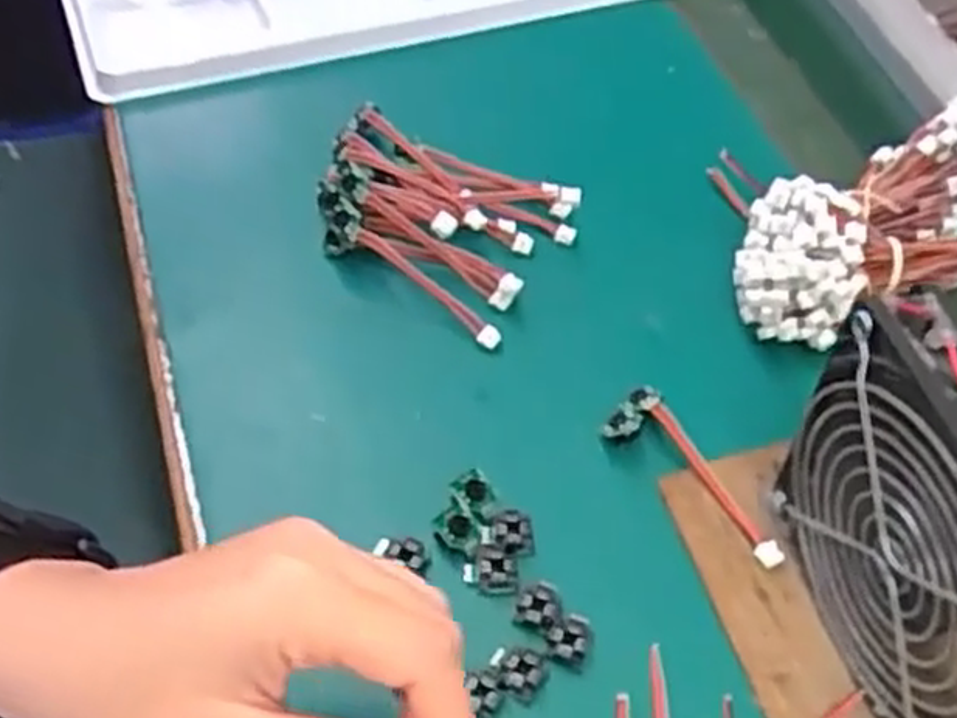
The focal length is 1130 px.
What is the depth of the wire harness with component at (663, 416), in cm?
42.6
